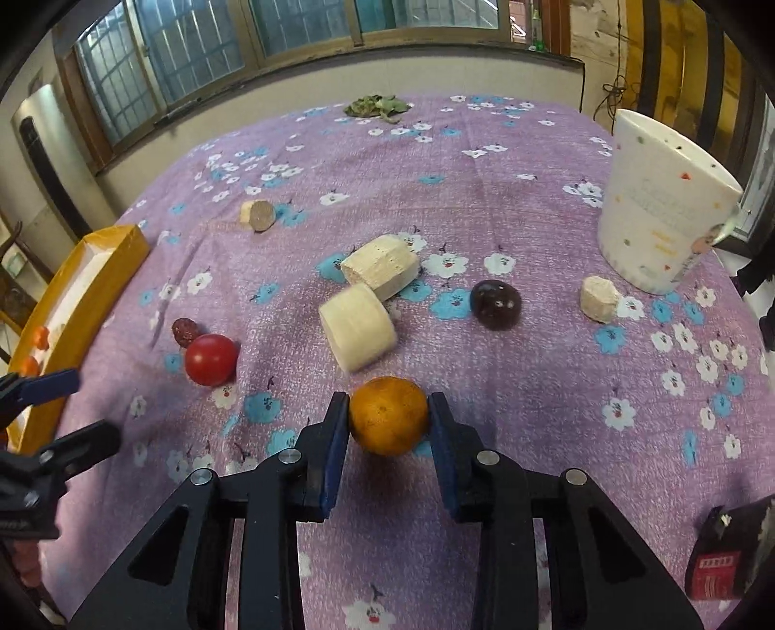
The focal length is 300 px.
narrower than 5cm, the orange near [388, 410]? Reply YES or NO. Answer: YES
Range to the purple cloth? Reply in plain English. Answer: 20.6cm or so.
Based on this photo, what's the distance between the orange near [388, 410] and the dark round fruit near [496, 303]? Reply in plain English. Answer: Roughly 7.6cm in a straight line.
